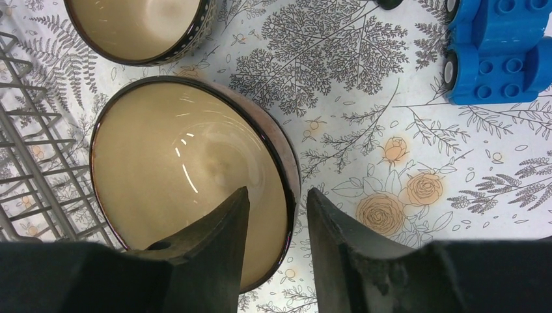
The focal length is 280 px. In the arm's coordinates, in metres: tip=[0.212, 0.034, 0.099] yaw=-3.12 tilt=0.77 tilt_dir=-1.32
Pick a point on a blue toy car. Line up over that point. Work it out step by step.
Blue toy car: pixel (497, 72)
Where the gripper would land: (302, 166)
Error right in the image ≈ 0.134 m
Error up in the image ≈ 0.070 m
Image right, in the arm's axes = (cos(yaw), sin(yaw)) = (cos(-3.12), sin(-3.12)) = (-1.000, -0.022)
Image up, in the arm's axes = (-sin(yaw), cos(yaw)) = (0.022, -1.000)
Move = error right × image right + error up × image up = 0.134 × (-1.000, -0.022) + 0.070 × (0.022, -1.000) = (-0.132, -0.073) m
Target = tip + move = (0.212, 0.034) + (-0.132, -0.073) = (0.080, -0.039) m
Distance to move = √((-0.132)² + (-0.073)²) = 0.151 m
Lined up before the move (within 0.02 m)? 0.151 ≥ 0.02, so no
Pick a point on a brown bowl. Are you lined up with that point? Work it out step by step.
Brown bowl: pixel (189, 143)
Where the gripper would land: (302, 166)
Error right in the image ≈ -0.067 m
Error up in the image ≈ 0.023 m
Image right, in the arm's axes = (cos(yaw), sin(yaw)) = (cos(-3.12), sin(-3.12)) = (-1.000, -0.022)
Image up, in the arm's axes = (-sin(yaw), cos(yaw)) = (0.022, -1.000)
Move = error right × image right + error up × image up = -0.067 × (-1.000, -0.022) + 0.023 × (0.022, -1.000) = (0.068, -0.022) m
Target = tip + move = (0.212, 0.034) + (0.068, -0.022) = (0.280, 0.012) m
Distance to move = √(0.068² + (-0.022)²) = 0.071 m
Lined up (within 0.02 m)? 0.071 ≥ 0.02, so no
